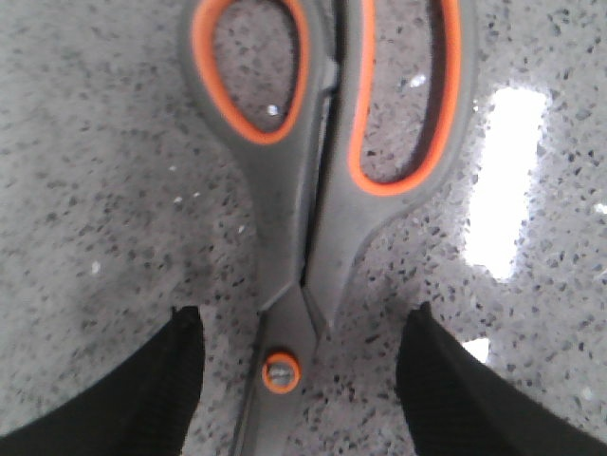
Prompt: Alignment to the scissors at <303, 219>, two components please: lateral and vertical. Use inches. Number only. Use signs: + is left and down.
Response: 0.0, -1.0

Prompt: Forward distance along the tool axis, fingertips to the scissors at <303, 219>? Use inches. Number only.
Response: 0.6

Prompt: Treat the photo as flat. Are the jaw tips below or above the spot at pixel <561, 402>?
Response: above

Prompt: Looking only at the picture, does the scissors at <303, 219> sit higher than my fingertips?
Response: yes

